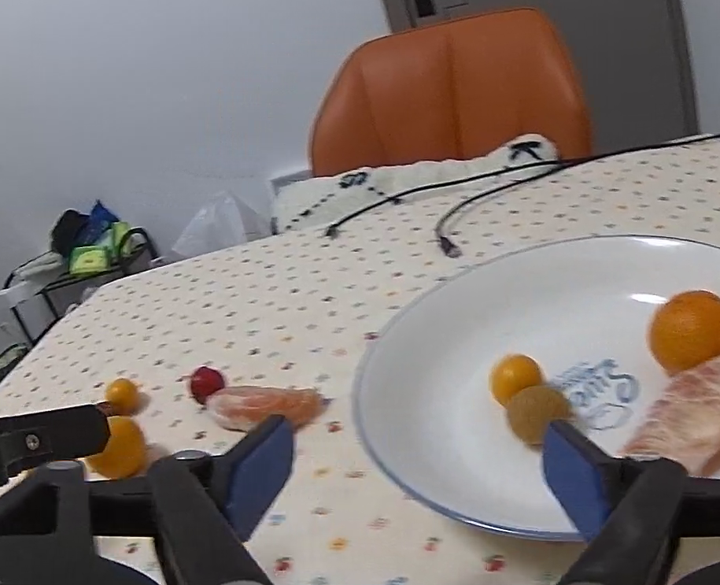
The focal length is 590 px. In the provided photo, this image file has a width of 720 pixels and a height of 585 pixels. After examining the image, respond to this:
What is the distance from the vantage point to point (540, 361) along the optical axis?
0.948 ft

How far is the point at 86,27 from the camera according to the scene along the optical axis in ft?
5.622

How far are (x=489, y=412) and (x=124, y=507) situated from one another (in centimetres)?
21.1

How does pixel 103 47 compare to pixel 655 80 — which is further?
pixel 103 47

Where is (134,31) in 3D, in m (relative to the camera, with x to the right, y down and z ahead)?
(-0.765, -0.854, 1.709)

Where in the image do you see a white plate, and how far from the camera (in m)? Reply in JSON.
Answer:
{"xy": [447, 319], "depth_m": 0.314}

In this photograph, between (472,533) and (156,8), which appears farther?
(156,8)

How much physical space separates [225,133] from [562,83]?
1.320m

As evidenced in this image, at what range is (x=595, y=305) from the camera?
303 mm

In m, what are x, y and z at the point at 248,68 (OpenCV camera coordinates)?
(-0.361, -0.700, 1.733)

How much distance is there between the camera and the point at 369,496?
0.253 m

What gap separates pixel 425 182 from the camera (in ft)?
2.813

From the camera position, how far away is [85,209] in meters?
2.028

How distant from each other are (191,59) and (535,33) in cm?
129.2

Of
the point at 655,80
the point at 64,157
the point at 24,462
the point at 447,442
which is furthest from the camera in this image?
the point at 64,157

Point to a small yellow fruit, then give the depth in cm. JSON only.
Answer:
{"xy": [515, 378], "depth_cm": 24.9}

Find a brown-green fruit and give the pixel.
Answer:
(537, 415)

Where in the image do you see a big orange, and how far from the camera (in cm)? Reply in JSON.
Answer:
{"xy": [692, 328], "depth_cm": 22.4}

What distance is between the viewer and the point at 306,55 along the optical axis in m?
1.695

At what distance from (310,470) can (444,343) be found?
3.76 inches

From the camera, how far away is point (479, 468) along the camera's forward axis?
0.787 ft
